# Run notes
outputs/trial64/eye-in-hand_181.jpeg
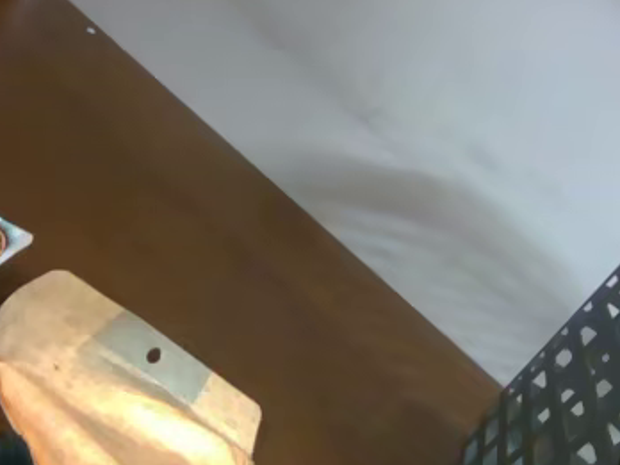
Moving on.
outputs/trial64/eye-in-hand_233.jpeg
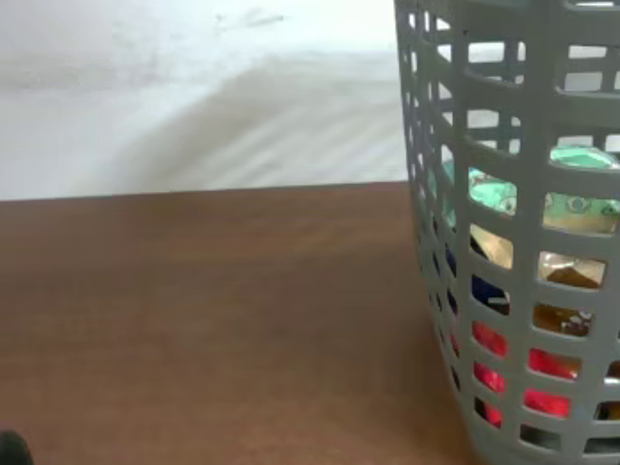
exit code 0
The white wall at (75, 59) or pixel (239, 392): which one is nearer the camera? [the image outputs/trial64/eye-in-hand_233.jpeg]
pixel (239, 392)

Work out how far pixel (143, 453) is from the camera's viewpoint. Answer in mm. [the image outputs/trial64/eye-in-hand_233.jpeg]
about 316 mm

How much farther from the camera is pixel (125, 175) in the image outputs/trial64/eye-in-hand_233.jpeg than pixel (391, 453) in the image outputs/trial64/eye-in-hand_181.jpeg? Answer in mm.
220 mm

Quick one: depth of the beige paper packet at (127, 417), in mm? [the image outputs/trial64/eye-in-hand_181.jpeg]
about 252 mm

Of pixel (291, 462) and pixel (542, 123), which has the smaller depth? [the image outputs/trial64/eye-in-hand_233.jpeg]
pixel (542, 123)

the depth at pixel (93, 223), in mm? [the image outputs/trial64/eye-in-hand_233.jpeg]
about 578 mm

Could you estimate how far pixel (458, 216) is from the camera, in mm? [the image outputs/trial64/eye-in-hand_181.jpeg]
about 600 mm

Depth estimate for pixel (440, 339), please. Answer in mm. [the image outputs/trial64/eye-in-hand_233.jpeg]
about 335 mm

